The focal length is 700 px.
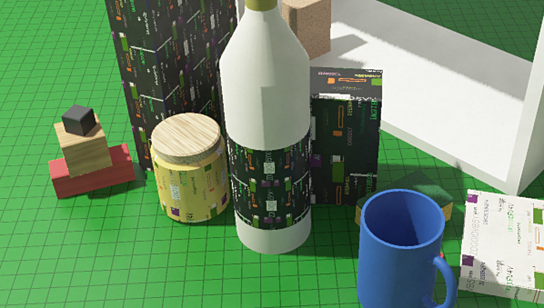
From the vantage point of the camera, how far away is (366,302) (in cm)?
73.3

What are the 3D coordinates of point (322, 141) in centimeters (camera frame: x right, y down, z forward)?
(5.7, -1.4, 79.9)

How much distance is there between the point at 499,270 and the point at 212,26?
45.5cm

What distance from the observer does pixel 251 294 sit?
763mm

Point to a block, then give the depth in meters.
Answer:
(84, 150), 0.848 meters

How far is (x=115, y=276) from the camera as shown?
31.18 inches

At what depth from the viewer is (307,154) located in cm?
74.5

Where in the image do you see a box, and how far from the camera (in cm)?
(168, 18), 79.5 cm

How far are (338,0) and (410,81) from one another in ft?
0.883

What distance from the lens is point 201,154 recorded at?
2.574 feet

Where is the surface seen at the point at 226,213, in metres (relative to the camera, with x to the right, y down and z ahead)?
(-0.054, 0.073, 0.859)

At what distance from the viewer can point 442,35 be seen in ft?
3.682

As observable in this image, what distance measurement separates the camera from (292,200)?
75.9 cm

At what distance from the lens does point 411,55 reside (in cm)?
108.0
